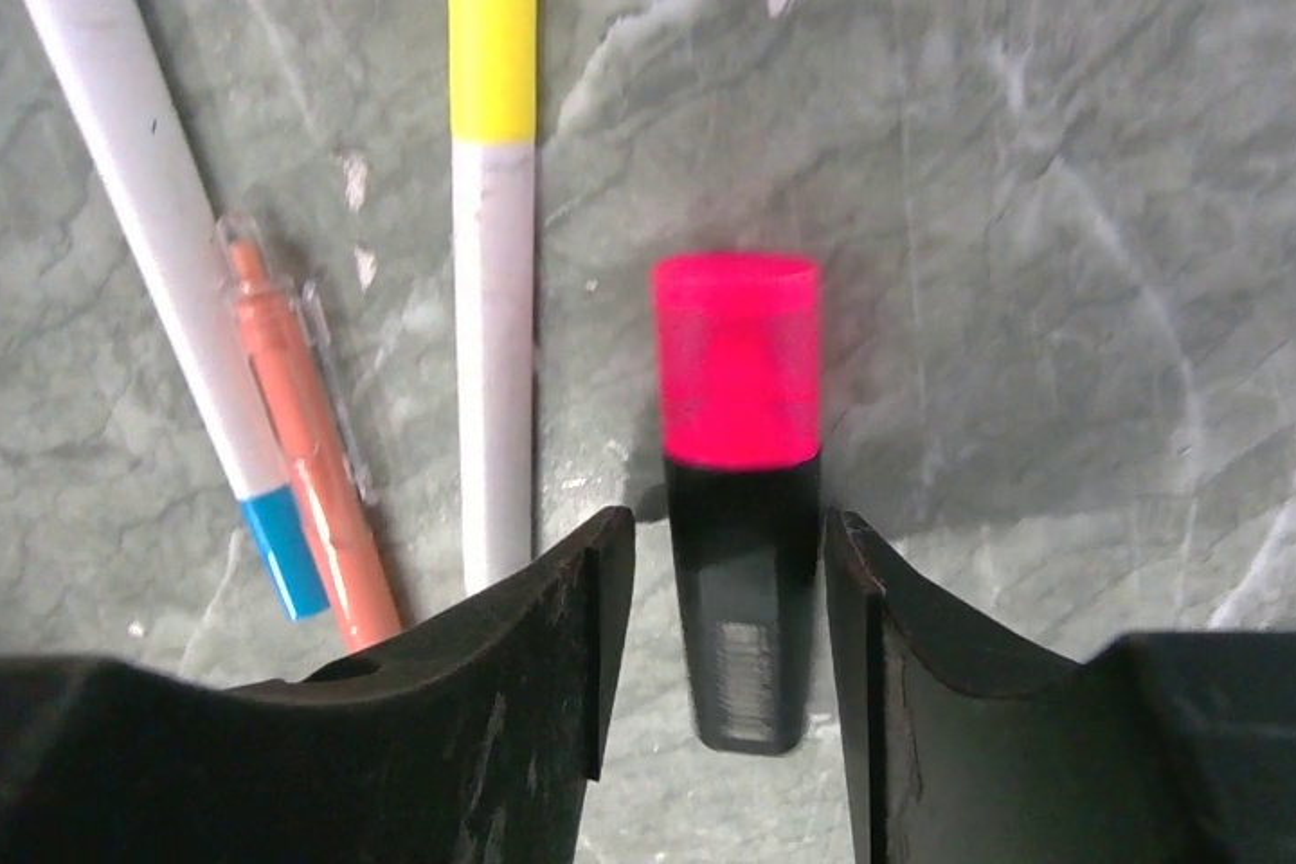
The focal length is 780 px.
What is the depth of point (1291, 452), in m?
0.136
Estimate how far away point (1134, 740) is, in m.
0.039
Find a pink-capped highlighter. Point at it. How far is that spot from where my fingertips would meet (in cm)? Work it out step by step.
Where the fingertips would meet: pixel (729, 526), depth ≈ 14.9 cm
Pink-capped highlighter: pixel (742, 540), depth ≈ 13.6 cm
Forward = object depth − fingertip depth = 13.6 − 14.9 = -1.3 cm
Right of the fingertips ≈ 0.3 cm
Down from the fingertips ≈ 0.1 cm
Distance = √(forward² + right² + down²) = √((-1.3)² + 0.3² + 0.1²) = 1.3 cm
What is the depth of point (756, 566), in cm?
13.8
